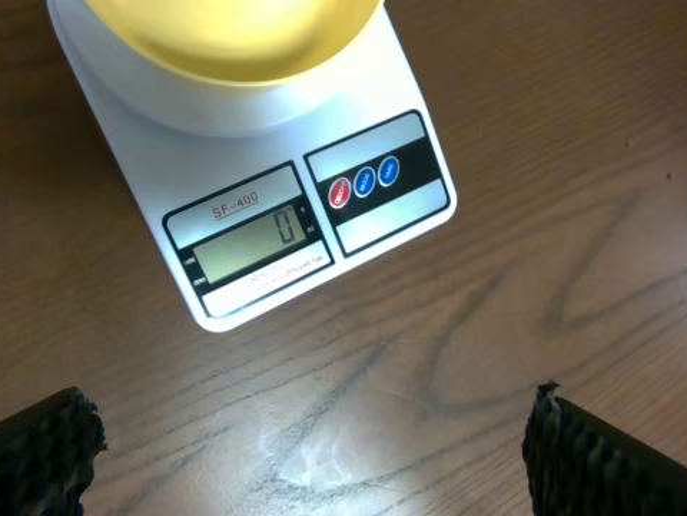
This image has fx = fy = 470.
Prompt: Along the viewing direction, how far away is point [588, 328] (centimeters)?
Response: 29.9cm

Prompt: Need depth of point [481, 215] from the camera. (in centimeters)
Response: 27.8cm

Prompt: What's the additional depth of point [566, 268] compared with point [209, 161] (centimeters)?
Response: 8.5cm

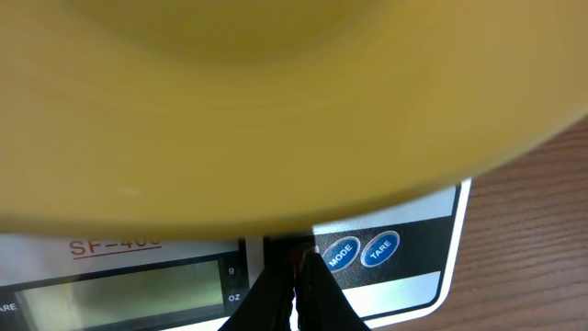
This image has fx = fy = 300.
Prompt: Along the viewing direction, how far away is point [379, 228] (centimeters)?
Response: 9.9cm

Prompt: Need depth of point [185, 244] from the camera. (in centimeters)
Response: 8.4cm

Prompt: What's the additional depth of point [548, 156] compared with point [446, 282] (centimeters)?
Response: 2.0cm

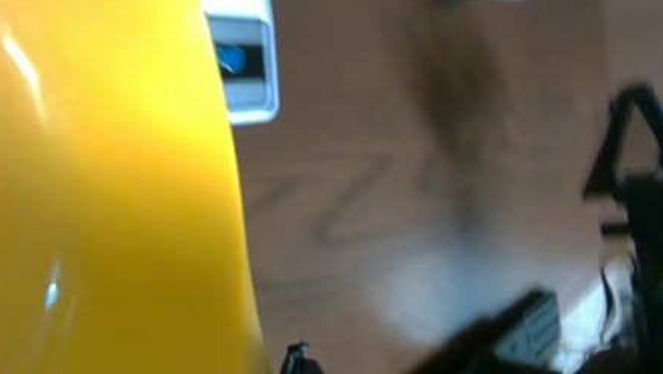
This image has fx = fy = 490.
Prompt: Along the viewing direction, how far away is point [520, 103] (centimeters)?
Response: 61.9cm

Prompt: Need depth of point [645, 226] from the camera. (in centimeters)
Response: 33.5cm

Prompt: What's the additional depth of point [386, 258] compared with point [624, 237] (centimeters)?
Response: 6.7cm

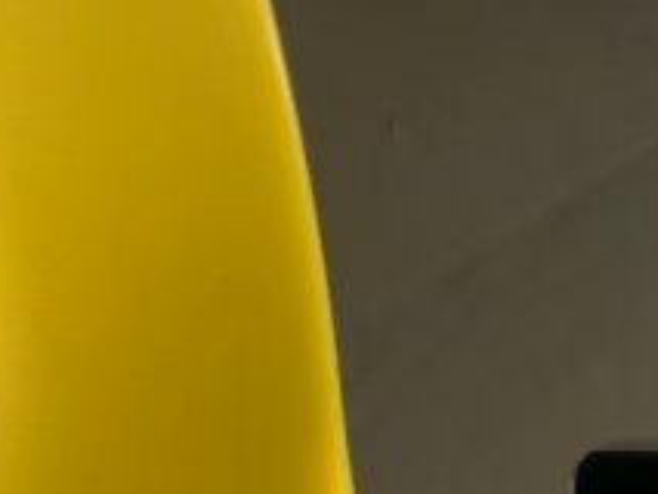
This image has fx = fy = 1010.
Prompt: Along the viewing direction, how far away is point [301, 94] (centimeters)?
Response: 80.4cm

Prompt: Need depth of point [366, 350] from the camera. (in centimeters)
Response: 78.5cm

